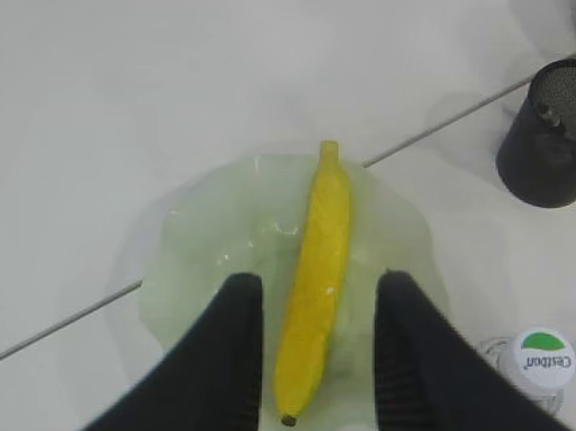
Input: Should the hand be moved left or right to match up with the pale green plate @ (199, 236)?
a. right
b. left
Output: b.
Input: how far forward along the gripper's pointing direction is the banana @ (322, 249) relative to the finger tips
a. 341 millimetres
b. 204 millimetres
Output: a.
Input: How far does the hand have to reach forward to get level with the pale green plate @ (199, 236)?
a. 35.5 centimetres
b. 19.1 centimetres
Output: a.
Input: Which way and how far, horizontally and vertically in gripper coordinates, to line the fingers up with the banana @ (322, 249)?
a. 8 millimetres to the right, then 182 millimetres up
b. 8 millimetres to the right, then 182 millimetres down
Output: b.
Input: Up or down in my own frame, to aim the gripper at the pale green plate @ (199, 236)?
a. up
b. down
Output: b.
